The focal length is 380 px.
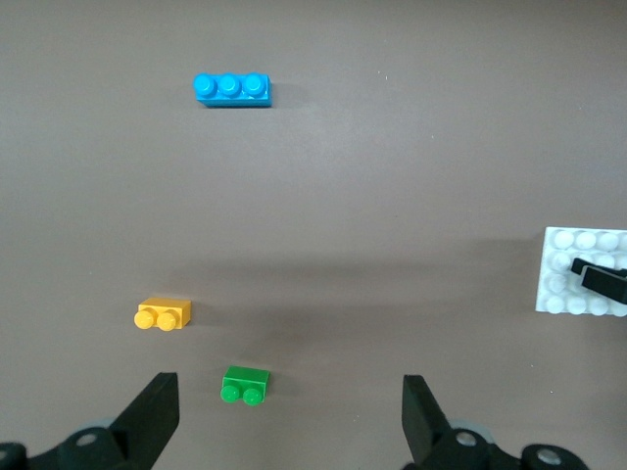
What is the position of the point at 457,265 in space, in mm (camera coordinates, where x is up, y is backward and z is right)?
(-39, -558, 207)

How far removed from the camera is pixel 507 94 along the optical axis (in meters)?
0.53

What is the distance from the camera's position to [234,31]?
518mm

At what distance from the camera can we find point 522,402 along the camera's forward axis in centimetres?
58.6

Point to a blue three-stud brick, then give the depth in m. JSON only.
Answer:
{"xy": [232, 88], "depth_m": 0.480}

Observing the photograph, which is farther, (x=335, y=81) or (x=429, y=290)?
(x=429, y=290)

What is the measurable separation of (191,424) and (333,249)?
1.180ft

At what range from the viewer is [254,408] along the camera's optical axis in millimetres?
593

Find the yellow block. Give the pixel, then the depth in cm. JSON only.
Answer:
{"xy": [163, 313], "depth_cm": 52.4}

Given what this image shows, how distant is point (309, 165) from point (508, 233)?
307mm

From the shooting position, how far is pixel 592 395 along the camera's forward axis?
0.58 meters

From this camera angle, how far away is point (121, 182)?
54.7 centimetres

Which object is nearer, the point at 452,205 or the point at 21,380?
the point at 452,205

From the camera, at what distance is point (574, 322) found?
1.866 ft

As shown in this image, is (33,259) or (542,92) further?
(33,259)

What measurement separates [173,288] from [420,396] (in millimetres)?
505

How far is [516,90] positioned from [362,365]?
0.46 meters

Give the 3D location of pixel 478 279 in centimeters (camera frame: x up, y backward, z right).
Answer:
(-6.0, -56.1, 24.0)

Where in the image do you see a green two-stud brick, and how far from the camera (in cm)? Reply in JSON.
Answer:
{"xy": [245, 385], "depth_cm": 54.4}

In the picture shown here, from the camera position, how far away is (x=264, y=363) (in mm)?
582
